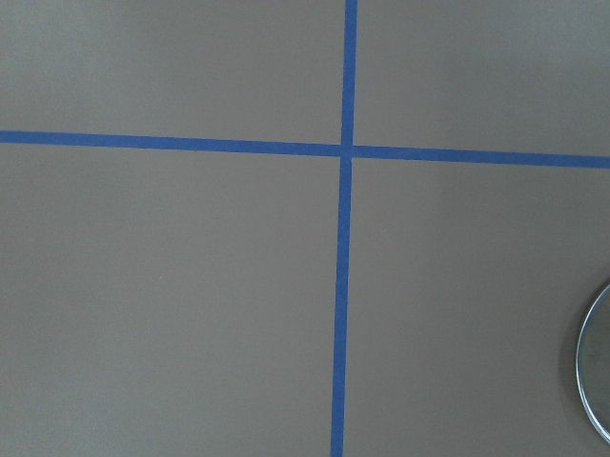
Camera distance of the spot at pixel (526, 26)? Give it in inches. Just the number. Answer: 14.6
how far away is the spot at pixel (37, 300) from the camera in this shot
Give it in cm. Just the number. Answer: 35.4
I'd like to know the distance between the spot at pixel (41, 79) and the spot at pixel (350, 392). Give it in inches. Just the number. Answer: 14.1
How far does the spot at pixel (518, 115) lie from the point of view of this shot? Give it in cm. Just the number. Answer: 36.9
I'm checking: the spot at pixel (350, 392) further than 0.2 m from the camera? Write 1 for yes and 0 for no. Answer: 1
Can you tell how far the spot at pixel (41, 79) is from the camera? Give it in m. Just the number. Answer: 0.360
